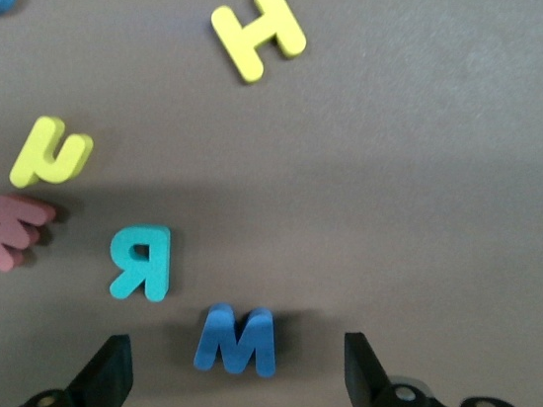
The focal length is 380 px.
Give me the depth of the spot at [141, 119].
(A) 1.7 cm
(B) 16.7 cm
(C) 3.6 cm
(D) 7.7 cm
Answer: (B)
If I drew a straight line from the spot at [236, 5] to the spot at [141, 119], how long would it be?
(A) 4.1 cm
(B) 6.3 cm
Answer: (B)
Checking: how far is the spot at [328, 137] from the spot at [336, 126]?
Answer: 0.6 cm.
Guess how far the spot at [328, 137] is from the lens.
(A) 75.4 cm
(B) 35.8 cm
(C) 158.9 cm
(D) 17.0 cm
Answer: (D)
what is distance of the spot at [336, 126] to the camera
(A) 8.2 cm
(B) 4.0 cm
(C) 16.9 cm
(D) 1.9 cm
Answer: (C)
Measure the spot at [514, 171] to the spot at [530, 257], straight line.
(A) 1.2 cm
(B) 4.2 cm
(C) 2.3 cm
Answer: (B)
Does the spot at [146, 33] sit beyond the 9 cm mark from the camera?
(A) Yes
(B) No
Answer: (A)
